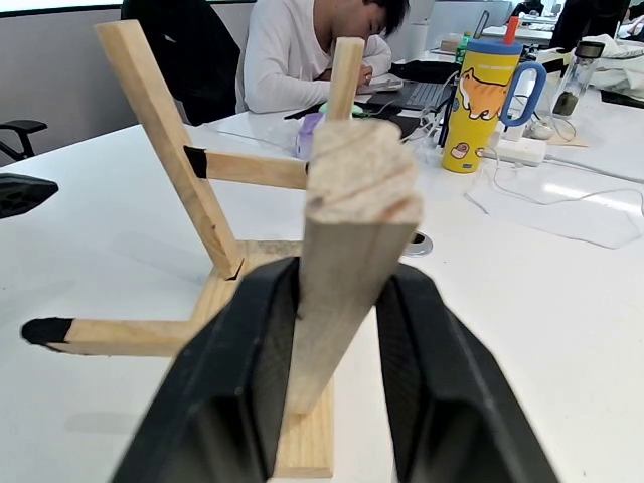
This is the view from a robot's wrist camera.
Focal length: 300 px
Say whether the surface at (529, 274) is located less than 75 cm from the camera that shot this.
yes
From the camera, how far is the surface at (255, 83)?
83.4 cm or so.
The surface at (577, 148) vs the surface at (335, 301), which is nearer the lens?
Going with the surface at (335, 301).
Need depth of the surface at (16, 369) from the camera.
25.4 cm from the camera.
